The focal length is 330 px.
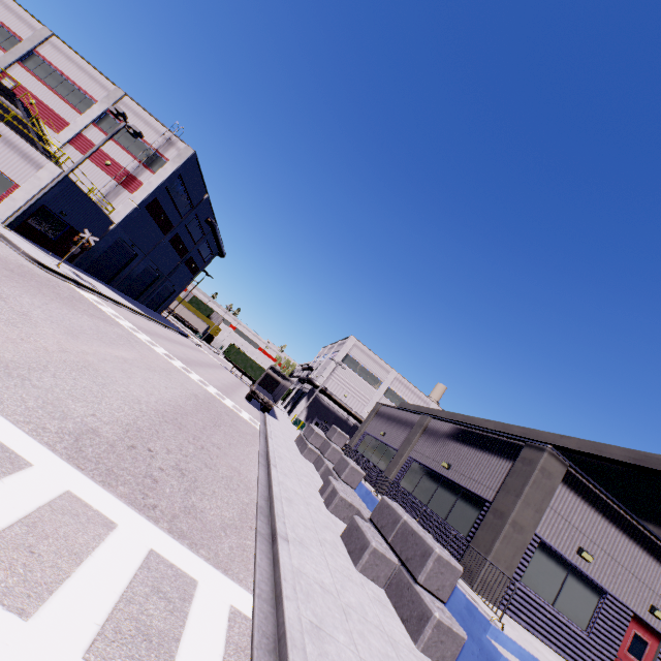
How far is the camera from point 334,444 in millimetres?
21516

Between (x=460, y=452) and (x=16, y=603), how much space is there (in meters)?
15.0

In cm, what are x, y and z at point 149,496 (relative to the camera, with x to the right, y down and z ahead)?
(-319, 291, 581)

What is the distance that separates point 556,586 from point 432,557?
572 centimetres

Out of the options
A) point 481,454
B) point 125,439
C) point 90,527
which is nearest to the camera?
point 90,527

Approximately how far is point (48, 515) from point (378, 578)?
8.41 m

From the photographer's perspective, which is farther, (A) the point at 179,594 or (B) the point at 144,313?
(B) the point at 144,313

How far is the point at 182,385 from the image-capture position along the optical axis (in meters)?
16.4

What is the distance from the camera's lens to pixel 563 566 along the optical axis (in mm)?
10875

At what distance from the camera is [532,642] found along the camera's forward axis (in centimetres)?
880

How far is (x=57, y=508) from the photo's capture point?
13.6ft

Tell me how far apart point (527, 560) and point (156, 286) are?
46718 millimetres

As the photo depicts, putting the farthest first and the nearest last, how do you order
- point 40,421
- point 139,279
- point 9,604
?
point 139,279, point 40,421, point 9,604

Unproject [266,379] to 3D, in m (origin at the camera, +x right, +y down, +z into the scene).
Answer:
(-8.73, 6.74, 45.44)

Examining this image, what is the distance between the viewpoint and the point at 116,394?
9094 millimetres

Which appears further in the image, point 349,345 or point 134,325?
point 349,345

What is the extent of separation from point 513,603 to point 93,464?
40.8 feet

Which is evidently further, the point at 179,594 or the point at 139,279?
the point at 139,279

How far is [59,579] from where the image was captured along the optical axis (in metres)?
3.36

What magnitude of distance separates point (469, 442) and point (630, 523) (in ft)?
18.3

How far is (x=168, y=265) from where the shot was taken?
143ft

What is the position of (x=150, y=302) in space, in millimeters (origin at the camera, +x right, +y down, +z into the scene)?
(-25698, -4050, 47125)

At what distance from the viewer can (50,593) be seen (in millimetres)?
3182
